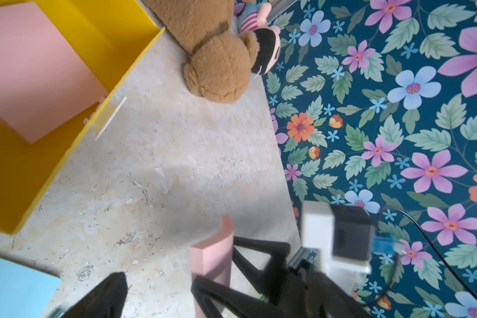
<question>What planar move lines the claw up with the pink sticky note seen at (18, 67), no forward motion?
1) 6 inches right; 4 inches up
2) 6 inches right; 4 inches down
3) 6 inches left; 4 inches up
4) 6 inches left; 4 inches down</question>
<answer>3) 6 inches left; 4 inches up</answer>
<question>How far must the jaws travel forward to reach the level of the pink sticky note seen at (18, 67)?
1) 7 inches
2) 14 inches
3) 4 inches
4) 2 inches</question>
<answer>3) 4 inches</answer>
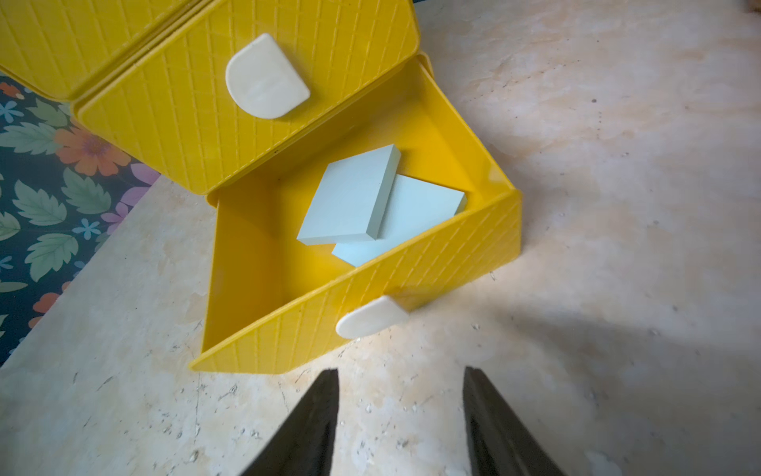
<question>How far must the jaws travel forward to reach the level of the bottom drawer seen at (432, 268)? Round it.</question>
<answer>2 inches</answer>
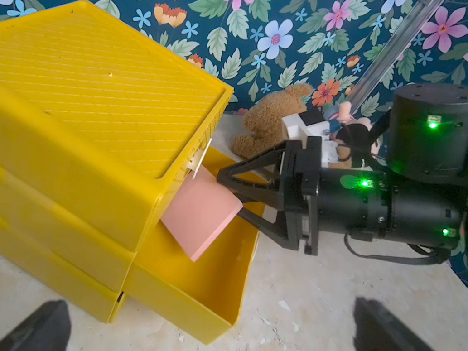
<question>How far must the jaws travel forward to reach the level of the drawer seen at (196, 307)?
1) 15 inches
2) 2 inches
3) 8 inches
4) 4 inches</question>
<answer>4) 4 inches</answer>
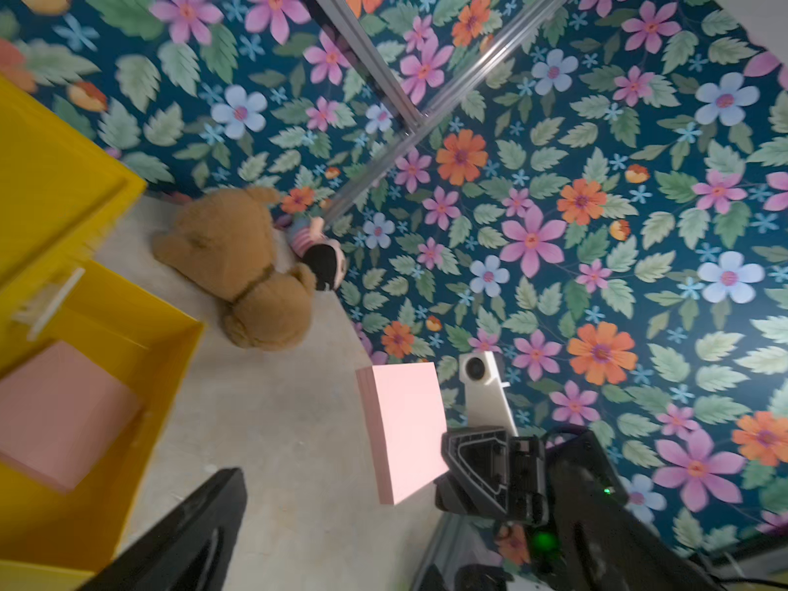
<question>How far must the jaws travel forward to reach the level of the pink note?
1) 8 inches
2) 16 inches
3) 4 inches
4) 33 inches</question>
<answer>3) 4 inches</answer>
